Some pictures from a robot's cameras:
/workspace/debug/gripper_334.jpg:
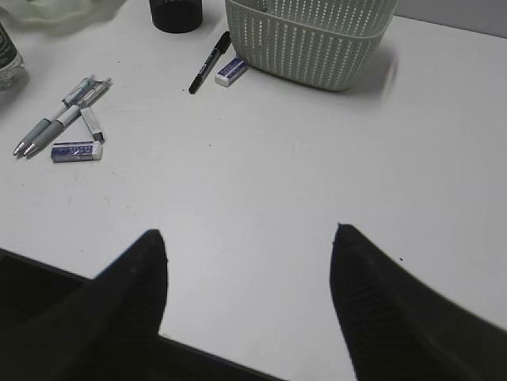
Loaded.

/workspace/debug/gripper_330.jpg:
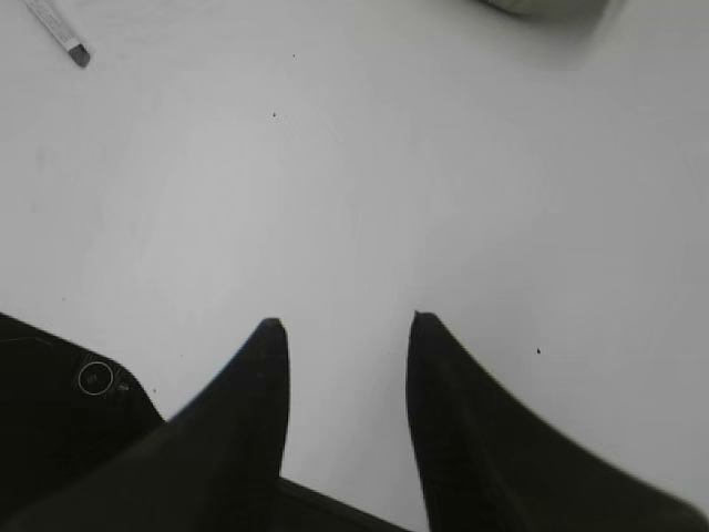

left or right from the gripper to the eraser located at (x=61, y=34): left
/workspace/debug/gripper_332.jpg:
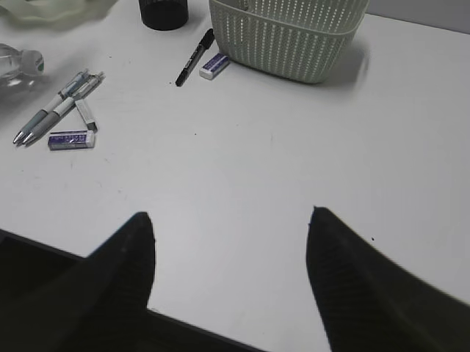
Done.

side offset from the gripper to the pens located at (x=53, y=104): 22 centimeters to the left
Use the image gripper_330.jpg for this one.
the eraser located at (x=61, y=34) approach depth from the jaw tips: 28 centimeters
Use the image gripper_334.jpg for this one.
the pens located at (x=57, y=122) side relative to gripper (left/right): left
